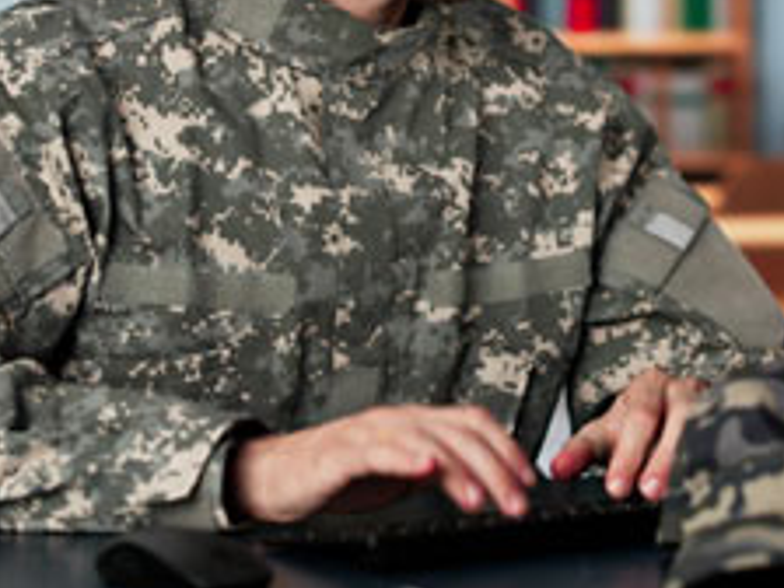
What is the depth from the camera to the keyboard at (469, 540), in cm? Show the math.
Opposite edges: (267, 545), (658, 507)
True span parallel to the image plane ≈ 22.5 cm
Span in the image = sqrt((658 - 267)^2 + (545 - 507)^2) = 393 px
Focal length ≈ 2110 px
Distance = focal length * true span / span in the image = 2110 * 22.5 / 393 = 120.8 cm
